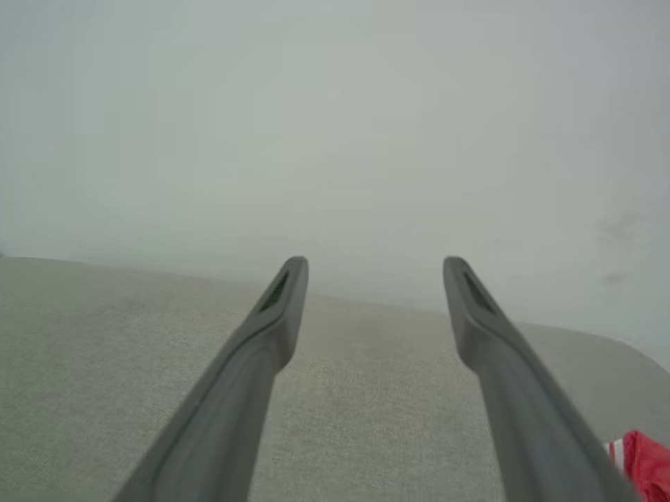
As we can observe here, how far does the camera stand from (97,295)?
0.49 meters

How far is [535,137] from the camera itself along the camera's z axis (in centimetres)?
50.6

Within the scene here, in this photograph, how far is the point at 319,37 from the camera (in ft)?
1.77

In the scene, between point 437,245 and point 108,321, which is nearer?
point 108,321

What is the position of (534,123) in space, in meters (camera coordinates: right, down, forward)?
(0.310, -0.199, 0.501)

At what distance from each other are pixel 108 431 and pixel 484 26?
0.65 meters

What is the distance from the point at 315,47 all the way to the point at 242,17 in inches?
5.12

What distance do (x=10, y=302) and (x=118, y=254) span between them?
35.2 centimetres

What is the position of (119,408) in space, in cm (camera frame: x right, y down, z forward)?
(-18.6, 13.7, 31.2)

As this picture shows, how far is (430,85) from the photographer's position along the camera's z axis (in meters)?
0.52

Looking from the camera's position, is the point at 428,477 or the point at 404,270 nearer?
the point at 428,477

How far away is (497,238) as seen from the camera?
0.58 m

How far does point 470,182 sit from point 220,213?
474mm

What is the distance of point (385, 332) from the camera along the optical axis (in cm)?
42.3

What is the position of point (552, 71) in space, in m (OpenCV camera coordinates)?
(0.321, -0.268, 0.469)

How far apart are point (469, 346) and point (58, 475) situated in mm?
324

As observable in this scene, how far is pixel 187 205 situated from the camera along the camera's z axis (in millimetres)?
713

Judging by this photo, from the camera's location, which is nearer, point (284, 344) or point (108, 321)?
point (284, 344)

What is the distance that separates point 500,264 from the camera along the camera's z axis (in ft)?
1.95

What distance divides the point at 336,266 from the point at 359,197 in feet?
0.48

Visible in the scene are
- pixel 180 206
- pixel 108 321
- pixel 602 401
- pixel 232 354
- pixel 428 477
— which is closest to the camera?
pixel 232 354

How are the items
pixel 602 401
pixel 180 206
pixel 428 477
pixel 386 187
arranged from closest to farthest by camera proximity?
pixel 428 477 → pixel 602 401 → pixel 386 187 → pixel 180 206

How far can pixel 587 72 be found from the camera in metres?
0.46
